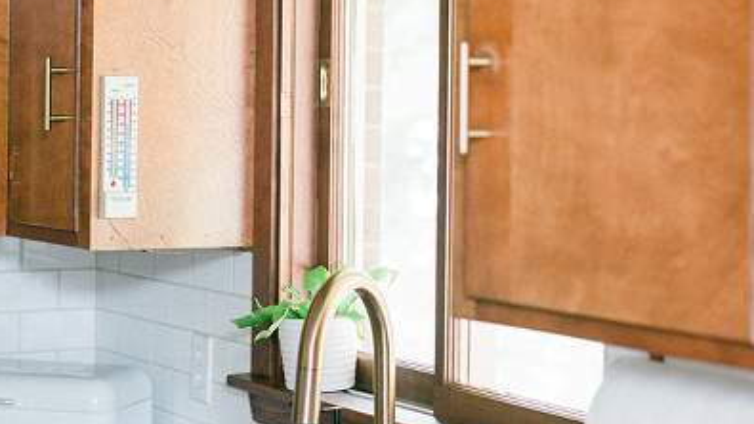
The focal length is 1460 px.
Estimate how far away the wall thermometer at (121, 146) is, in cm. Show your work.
Edges: (119, 75), (118, 218)
Real size: about 24.4 cm
Size in the image = sqrt((119 - 118)^2 + (218 - 75)^2) = 143 px
Distance from the camera = focal length * real size / size in the image = 1460 * 24.4 / 143 = 249.1 cm
